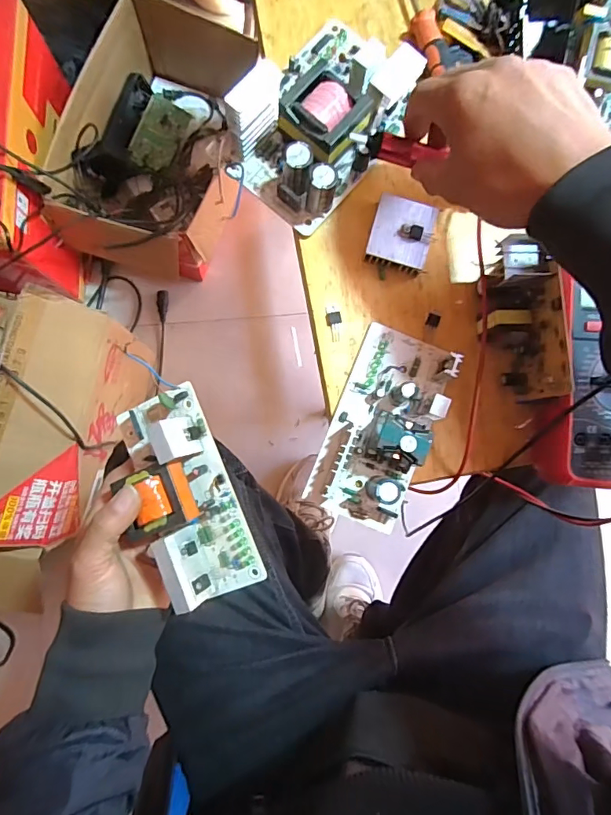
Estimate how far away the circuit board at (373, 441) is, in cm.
34.1
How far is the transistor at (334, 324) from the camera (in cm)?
37.0
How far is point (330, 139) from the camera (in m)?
0.34
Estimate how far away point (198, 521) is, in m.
0.33
